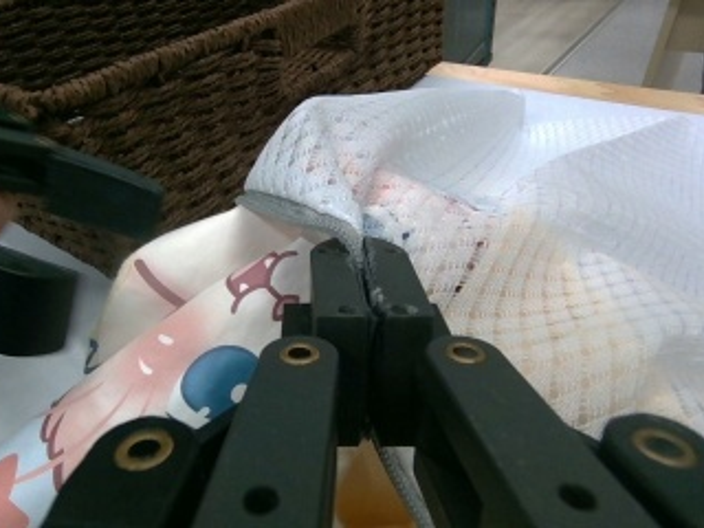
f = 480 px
- the point at (1, 370) camera distance: 24 cm
- the point at (232, 75) camera distance: 27 cm
- the point at (612, 507) camera distance: 5 cm
- the point at (661, 482) camera distance: 5 cm
- the point at (309, 394) camera distance: 6 cm
- the point at (377, 350) camera distance: 8 cm
- camera range to the point at (5, 353): 10 cm
